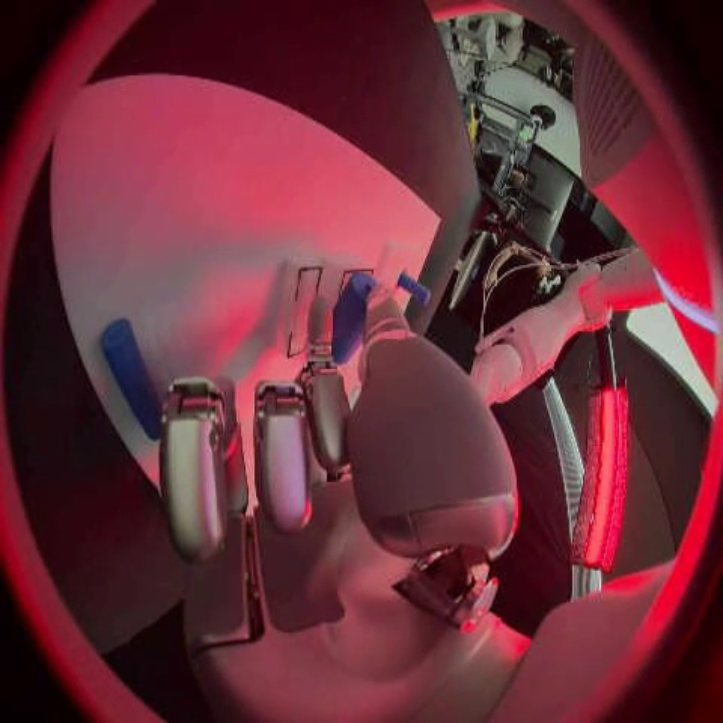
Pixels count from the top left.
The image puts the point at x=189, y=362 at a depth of 0.09 metres.
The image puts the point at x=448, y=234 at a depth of 0.37 metres.
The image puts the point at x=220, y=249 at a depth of 0.08 metres.
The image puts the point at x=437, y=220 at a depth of 0.29 metres.
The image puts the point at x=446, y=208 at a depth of 0.30 metres.
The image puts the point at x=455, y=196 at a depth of 0.31 metres.
